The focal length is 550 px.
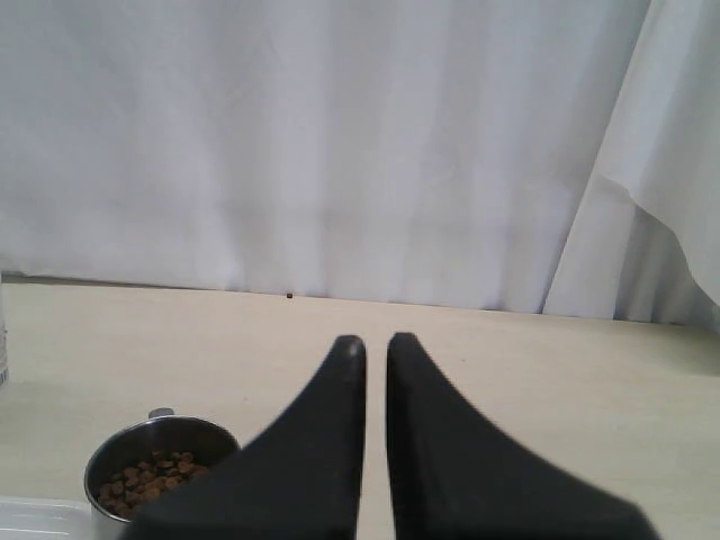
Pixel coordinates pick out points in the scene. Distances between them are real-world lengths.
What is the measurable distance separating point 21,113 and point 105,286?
0.708ft

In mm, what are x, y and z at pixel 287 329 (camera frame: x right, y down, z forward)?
(-83, 89, 642)

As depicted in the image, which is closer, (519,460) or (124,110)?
(519,460)

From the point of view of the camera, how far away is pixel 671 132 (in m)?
0.668

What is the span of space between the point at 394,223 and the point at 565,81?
25.8 cm

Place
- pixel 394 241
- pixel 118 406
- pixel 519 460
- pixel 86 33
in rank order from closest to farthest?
pixel 519 460
pixel 118 406
pixel 86 33
pixel 394 241

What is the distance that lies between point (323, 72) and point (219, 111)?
126mm

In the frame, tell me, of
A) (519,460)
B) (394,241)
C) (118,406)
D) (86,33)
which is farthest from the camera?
(394,241)

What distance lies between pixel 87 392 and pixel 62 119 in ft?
1.038

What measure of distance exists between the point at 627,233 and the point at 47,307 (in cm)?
70.6

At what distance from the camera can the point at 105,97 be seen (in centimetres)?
61.9

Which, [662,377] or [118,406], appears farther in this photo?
[662,377]

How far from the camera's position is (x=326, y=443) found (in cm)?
7.3

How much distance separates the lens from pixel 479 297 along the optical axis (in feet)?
2.478

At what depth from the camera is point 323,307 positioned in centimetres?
70.7

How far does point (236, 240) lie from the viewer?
695 mm

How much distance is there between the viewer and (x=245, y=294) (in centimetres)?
71.3

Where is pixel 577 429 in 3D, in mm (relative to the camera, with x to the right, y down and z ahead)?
(211, 171, 539)

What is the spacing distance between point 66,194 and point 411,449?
683 millimetres

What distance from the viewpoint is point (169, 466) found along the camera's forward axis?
332mm

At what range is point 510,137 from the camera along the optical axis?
26.33 inches

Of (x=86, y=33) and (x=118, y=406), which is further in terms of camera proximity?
(x=86, y=33)

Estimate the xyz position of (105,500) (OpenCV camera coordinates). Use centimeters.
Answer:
(-13.5, 13.2, 29.9)
